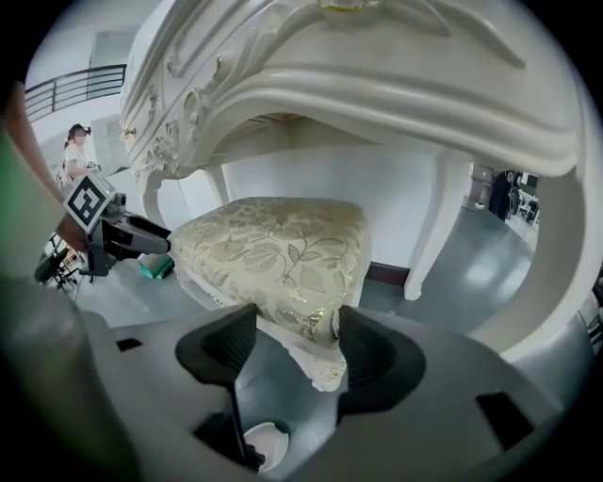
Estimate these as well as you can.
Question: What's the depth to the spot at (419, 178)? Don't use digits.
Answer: Thirty-three centimetres.

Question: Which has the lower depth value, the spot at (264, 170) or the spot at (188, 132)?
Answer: The spot at (188, 132).

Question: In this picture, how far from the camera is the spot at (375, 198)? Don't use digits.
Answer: Forty-three centimetres.

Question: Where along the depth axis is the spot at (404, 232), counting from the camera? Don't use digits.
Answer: Forty-four centimetres.

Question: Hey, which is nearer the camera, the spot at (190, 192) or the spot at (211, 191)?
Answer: The spot at (211, 191).

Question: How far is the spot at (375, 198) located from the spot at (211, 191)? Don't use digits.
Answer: Seventy-nine centimetres.

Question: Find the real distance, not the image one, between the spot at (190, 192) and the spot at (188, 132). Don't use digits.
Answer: One hundred seven centimetres.

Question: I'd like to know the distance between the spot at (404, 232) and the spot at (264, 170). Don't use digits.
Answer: Sixty centimetres.

